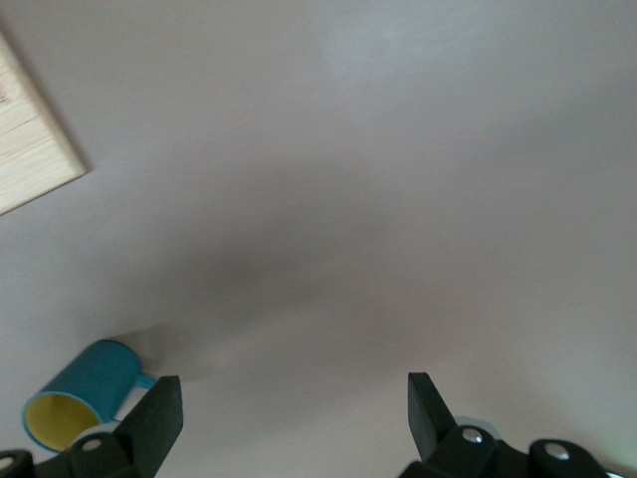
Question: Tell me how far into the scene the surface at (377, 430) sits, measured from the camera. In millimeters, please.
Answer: 505 mm.

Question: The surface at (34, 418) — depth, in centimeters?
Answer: 39.8 cm.

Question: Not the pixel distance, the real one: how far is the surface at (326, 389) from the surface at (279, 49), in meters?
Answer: 0.392 m.

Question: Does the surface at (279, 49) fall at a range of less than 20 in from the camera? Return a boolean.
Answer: True

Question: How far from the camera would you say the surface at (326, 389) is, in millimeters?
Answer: 486 mm.

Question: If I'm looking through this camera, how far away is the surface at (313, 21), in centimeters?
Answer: 35.5 cm.

